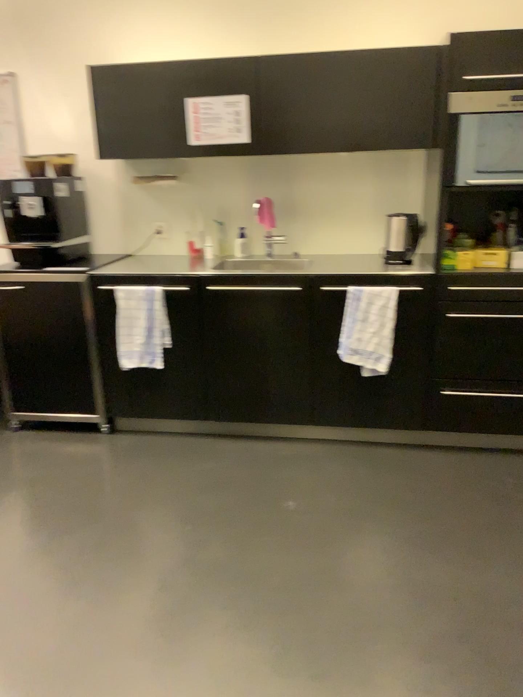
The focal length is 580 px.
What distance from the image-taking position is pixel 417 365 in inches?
110

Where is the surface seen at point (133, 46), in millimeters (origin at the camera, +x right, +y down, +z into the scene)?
(-674, -1565, 3082)

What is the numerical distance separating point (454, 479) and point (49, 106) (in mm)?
2906

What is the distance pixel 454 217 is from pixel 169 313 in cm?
158

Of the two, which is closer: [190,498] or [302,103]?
[190,498]

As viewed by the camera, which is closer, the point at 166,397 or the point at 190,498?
the point at 190,498

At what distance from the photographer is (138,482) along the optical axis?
2.66 m

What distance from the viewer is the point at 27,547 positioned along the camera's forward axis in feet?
7.25

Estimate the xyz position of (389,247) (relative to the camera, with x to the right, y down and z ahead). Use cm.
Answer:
(64, -46, 286)

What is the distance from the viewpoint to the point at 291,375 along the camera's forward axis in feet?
9.51

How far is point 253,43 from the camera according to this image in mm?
3023

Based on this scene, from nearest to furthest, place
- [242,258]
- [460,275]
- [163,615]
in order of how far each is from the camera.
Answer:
[163,615]
[460,275]
[242,258]

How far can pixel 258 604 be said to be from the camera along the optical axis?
1.89 meters

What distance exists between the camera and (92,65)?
2910 millimetres

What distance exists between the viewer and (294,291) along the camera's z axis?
274 cm

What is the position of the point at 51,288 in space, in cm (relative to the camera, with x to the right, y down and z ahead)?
(-105, -26, 293)

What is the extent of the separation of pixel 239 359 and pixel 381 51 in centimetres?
159

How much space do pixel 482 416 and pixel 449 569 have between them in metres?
1.00

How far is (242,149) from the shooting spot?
2854 mm

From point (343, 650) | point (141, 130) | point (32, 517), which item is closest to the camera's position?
point (343, 650)

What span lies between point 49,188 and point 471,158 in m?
2.21

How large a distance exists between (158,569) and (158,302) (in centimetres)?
128

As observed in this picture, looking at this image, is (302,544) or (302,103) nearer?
(302,544)
